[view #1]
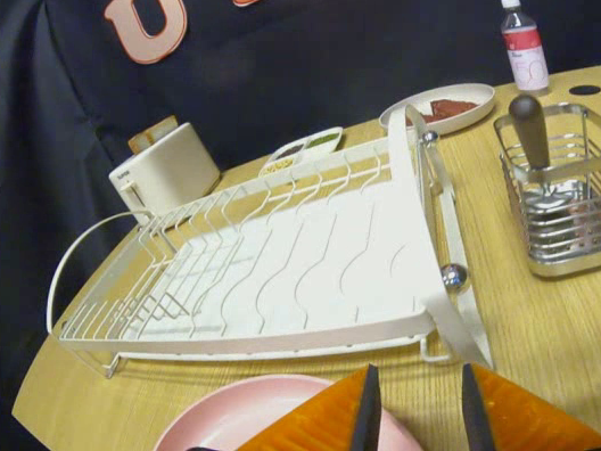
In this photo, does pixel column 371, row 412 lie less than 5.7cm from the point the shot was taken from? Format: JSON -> {"answer": false}
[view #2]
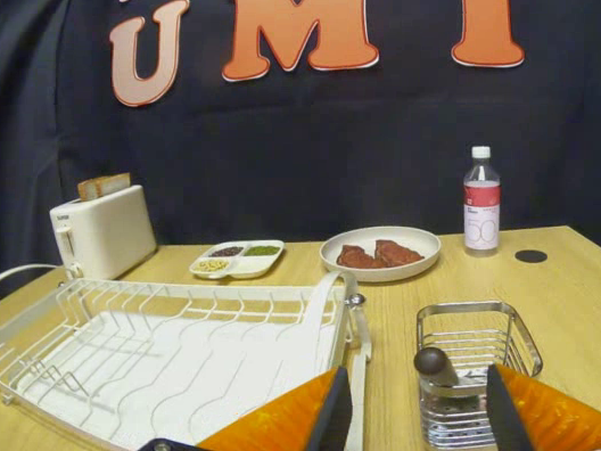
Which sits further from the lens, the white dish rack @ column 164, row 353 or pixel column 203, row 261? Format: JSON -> {"answer": "pixel column 203, row 261"}
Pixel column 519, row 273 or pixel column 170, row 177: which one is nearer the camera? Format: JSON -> {"answer": "pixel column 519, row 273"}
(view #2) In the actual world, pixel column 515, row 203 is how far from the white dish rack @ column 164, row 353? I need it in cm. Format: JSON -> {"answer_cm": 69.5}
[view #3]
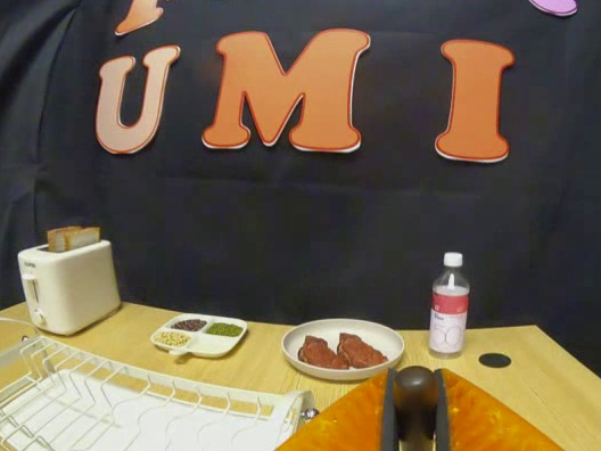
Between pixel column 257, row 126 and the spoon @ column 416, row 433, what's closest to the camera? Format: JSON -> {"answer": "spoon @ column 416, row 433"}
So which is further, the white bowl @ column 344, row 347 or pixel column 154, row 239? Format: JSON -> {"answer": "pixel column 154, row 239"}
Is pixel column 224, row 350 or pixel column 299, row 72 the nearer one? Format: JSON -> {"answer": "pixel column 224, row 350"}
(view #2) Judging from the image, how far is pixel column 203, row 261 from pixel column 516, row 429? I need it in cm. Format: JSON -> {"answer_cm": 57.9}
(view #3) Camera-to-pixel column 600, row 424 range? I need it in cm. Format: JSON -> {"answer_cm": 25.4}
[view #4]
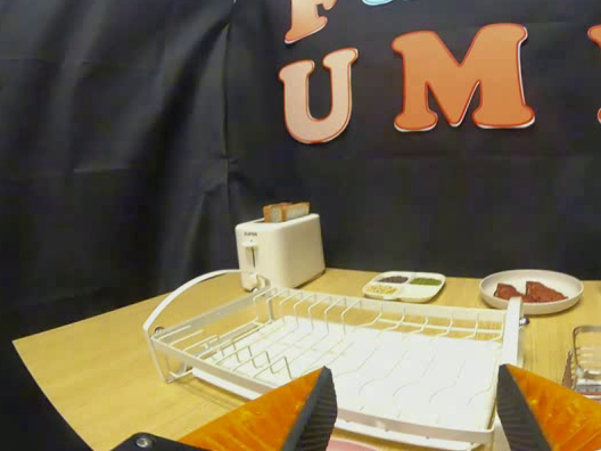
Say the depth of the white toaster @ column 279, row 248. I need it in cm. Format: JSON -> {"answer_cm": 71.8}
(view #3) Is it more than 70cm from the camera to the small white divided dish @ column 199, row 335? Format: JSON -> {"answer": false}
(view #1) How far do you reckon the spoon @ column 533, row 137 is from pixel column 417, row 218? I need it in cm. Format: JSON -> {"answer_cm": 6.3}
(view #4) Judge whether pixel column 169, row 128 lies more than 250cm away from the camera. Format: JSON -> {"answer": false}
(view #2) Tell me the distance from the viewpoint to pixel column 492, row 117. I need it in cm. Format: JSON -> {"answer_cm": 63.0}
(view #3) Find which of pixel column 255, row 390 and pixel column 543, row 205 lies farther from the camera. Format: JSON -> {"answer": "pixel column 543, row 205"}
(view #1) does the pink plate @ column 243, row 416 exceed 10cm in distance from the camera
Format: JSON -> {"answer": true}
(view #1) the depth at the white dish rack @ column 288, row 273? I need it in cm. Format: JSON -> {"answer_cm": 35.8}
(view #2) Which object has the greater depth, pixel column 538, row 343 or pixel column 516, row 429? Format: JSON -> {"answer": "pixel column 538, row 343"}
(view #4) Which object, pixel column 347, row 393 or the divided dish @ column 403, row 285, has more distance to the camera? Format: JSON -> {"answer": "divided dish @ column 403, row 285"}
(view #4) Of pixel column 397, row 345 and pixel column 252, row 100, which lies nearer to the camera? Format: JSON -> {"answer": "pixel column 397, row 345"}
